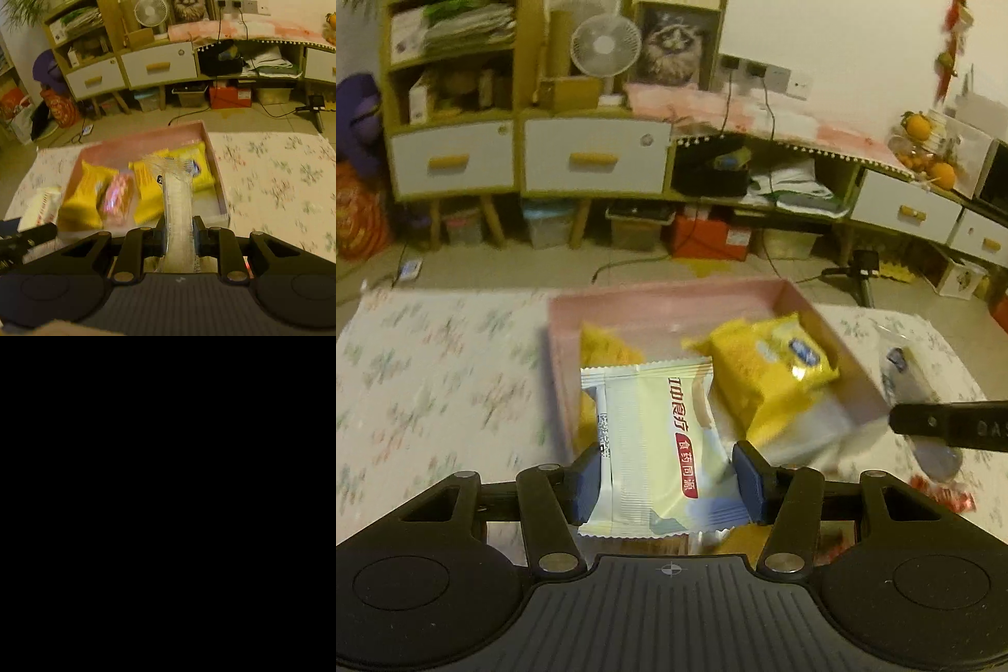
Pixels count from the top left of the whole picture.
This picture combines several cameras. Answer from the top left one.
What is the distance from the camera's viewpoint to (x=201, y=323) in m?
0.035

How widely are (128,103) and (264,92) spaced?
2.694 feet

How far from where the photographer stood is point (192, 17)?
2.798 feet

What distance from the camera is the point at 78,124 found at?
1.294 m

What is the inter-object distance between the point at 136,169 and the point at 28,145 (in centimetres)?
165.0

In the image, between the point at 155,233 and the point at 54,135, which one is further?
the point at 54,135

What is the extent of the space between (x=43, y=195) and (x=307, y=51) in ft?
3.561

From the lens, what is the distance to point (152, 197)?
25.9 centimetres

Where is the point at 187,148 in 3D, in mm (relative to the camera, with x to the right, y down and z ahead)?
(32, -34, 326)

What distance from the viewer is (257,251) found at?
0.233 feet

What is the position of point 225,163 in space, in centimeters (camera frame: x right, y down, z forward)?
(9.9, -0.8, 32.4)

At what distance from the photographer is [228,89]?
0.920 meters

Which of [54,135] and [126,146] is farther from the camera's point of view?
[54,135]

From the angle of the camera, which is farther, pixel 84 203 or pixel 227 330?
pixel 84 203

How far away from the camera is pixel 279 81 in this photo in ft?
2.687

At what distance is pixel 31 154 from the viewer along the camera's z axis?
1.254 m

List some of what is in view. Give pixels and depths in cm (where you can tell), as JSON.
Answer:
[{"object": "pink packet", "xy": [118, 199], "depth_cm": 28.4}, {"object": "clear plastic packet", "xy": [177, 204]}, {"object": "cream packet", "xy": [42, 204], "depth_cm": 18.2}, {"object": "floral cloth", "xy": [285, 186], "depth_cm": 26.3}]

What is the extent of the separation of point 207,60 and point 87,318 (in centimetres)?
98.4
